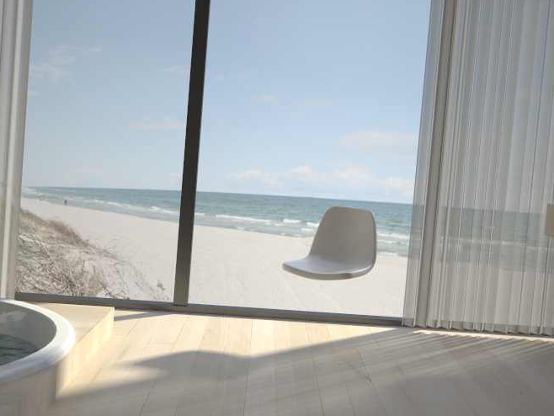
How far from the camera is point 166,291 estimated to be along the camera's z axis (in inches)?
568

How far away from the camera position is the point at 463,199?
13.4ft

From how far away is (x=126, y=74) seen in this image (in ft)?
45.6

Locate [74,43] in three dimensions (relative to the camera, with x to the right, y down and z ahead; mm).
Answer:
(-3602, -2942, 13561)

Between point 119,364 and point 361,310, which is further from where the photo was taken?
point 361,310

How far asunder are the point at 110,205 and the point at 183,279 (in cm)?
1020

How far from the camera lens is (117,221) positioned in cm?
1411

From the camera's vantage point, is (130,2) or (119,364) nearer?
(119,364)

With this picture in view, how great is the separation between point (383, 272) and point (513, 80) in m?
10.6

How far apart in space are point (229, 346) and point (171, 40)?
1129 centimetres

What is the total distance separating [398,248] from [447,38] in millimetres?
10537

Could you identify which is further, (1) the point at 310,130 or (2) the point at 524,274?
(1) the point at 310,130

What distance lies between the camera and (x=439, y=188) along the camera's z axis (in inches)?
161

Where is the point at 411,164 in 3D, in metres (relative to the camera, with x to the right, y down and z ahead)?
(2.58, -0.83, 14.16)

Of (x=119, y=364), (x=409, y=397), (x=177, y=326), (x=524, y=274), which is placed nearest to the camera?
(x=409, y=397)

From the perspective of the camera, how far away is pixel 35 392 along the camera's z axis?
2.46m

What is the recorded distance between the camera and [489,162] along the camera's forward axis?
4.07 m

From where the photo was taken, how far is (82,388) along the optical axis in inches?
111

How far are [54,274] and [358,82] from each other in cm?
664

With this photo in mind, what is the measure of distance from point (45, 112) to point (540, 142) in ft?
36.2

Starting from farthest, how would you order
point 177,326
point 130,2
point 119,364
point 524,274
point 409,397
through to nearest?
point 130,2 > point 524,274 > point 177,326 > point 119,364 > point 409,397

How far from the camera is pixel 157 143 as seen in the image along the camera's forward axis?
46.4 feet

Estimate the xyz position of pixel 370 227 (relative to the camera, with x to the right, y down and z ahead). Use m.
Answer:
(0.48, 0.10, 3.79)
